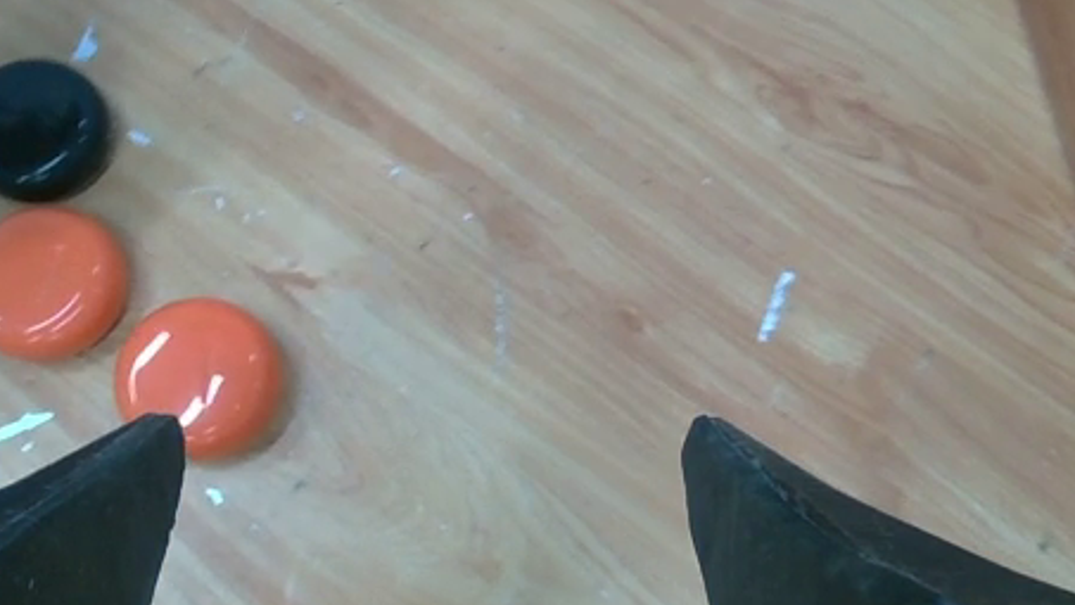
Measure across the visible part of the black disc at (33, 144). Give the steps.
Actual span: about 4.7 cm
Edge pixels: (33, 60), (33, 200)
Span in the image = 200 - 60 = 140 px
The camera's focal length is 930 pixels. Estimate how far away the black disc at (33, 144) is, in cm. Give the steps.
Depth = focal length * actual span / span in the image = 930 * 4.7 / 140 = 31.2 cm
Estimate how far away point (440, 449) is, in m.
0.285
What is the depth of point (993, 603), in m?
0.076
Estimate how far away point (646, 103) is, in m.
0.320
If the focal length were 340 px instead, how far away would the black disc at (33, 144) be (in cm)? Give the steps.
Depth = focal length * actual span / span in the image = 340 * 4.7 / 140 = 11.4 cm
